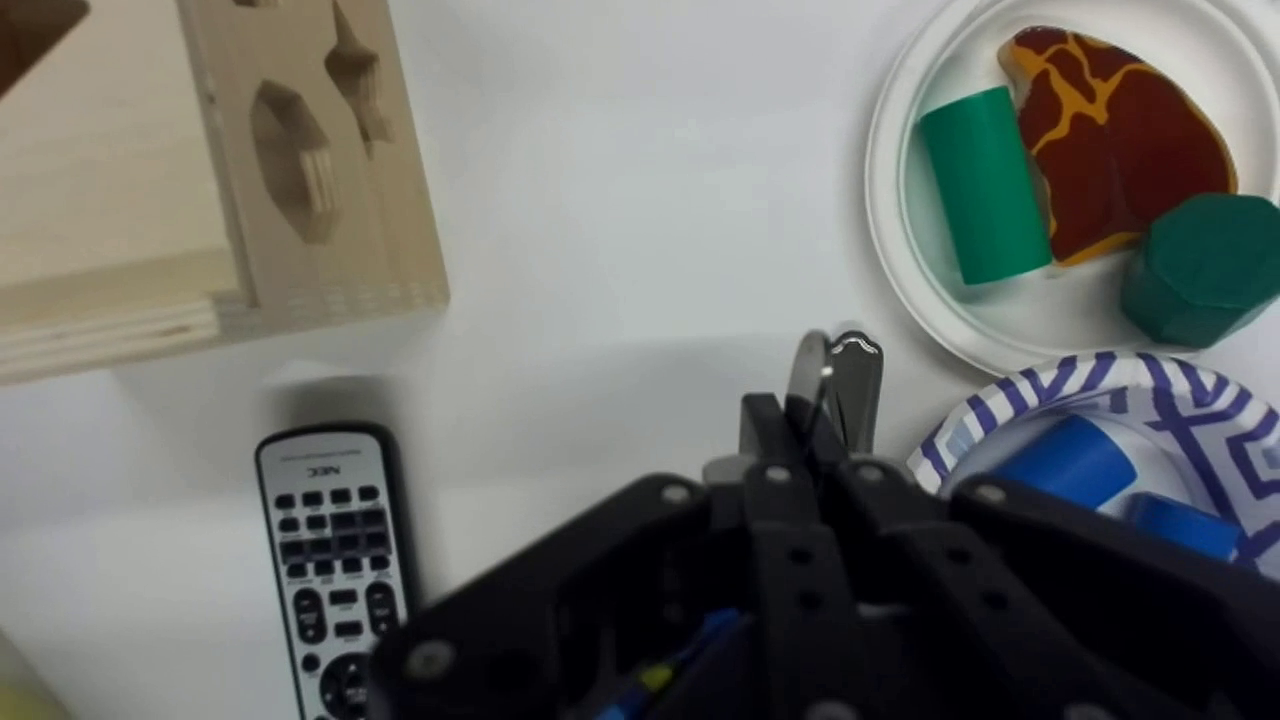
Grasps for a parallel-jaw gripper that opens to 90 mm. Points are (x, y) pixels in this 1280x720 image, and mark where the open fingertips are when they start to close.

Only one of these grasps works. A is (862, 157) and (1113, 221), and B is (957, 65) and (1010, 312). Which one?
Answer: B

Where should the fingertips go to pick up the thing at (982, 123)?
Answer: [[968, 58], [1007, 317]]

